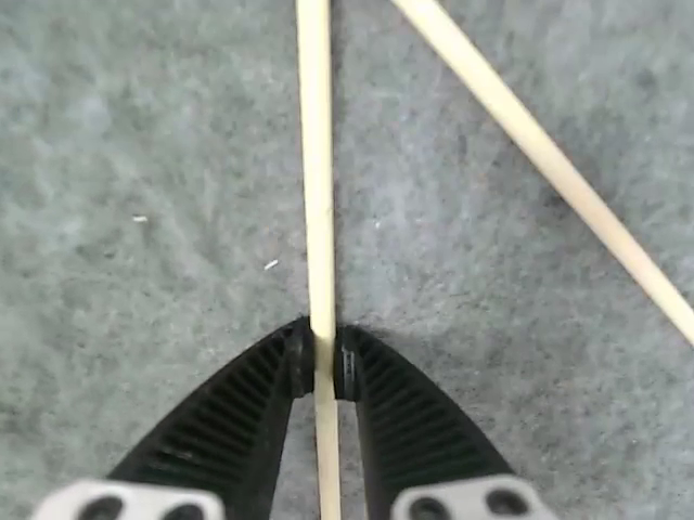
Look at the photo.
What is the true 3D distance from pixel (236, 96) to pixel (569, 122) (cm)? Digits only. 7.7
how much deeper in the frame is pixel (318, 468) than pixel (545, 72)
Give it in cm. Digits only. 4.0
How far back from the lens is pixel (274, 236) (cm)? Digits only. 12.4
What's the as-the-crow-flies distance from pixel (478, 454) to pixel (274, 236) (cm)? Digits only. 6.8
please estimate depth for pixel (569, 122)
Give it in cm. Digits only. 11.6
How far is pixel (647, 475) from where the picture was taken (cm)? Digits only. 17.0
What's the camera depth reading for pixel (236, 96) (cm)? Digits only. 10.9
